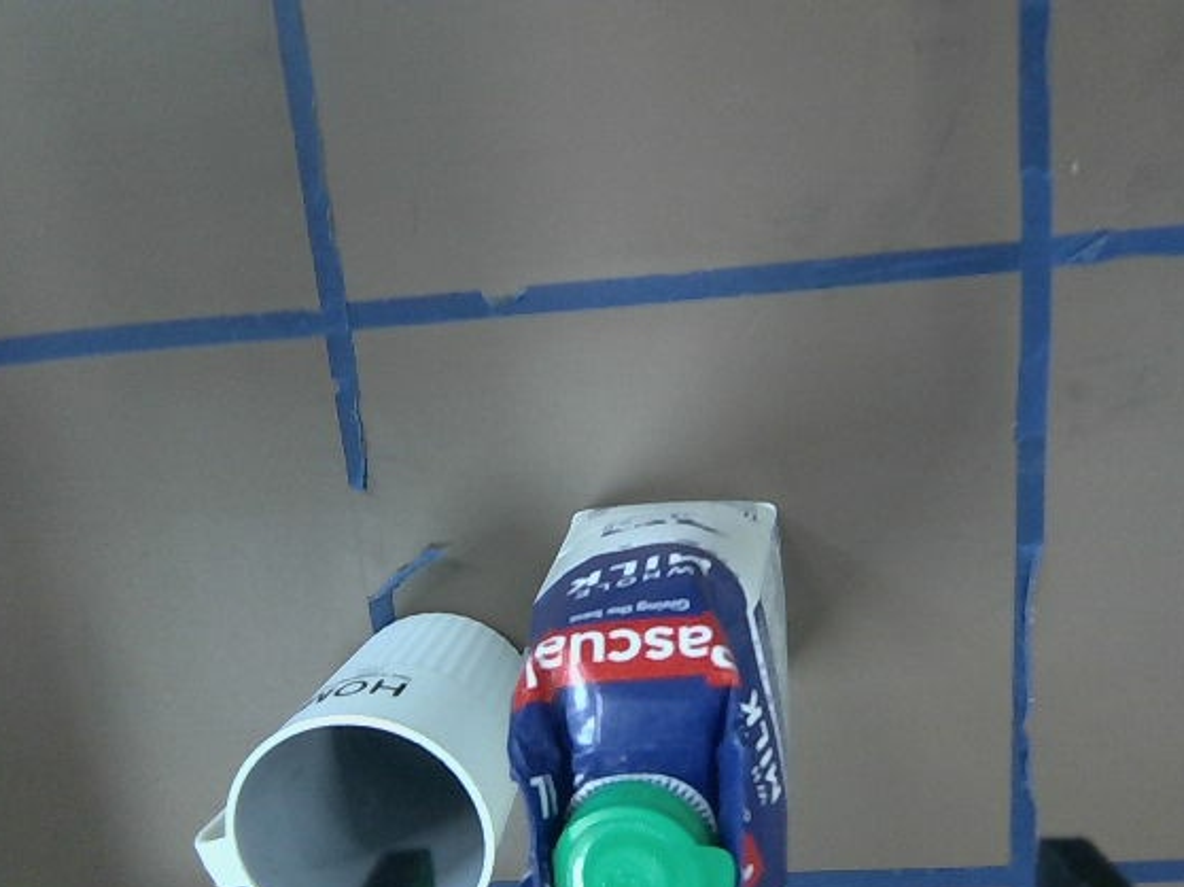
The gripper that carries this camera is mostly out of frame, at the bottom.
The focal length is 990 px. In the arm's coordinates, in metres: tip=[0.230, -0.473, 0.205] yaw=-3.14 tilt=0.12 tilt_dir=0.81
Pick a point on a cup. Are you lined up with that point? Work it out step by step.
Cup: at (389, 762)
Going straight down, the gripper lands at: (730, 779)
Offset right in the picture ≈ -0.136 m
Offset up in the picture ≈ -0.084 m
Picture right, in the arm's axes = (cos(yaw), sin(yaw)) = (cos(-3.14), sin(-3.14)) = (-1.000, -0.002)
Picture up, in the arm's axes = (-sin(yaw), cos(yaw)) = (0.002, -1.000)
Move = offset right * picture right + offset up * picture up = -0.136 * (-1.000, -0.002) + (-0.084) * (0.002, -1.000) = (0.136, 0.084) m
Goal = tip + move = (0.230, -0.473) + (0.136, 0.084) = (0.366, -0.389) m
Distance to move = sqrt(0.136^2 + 0.084^2) = 0.160 m
Lined up (within 0.02 m)? 0.160 >= 0.02, so no
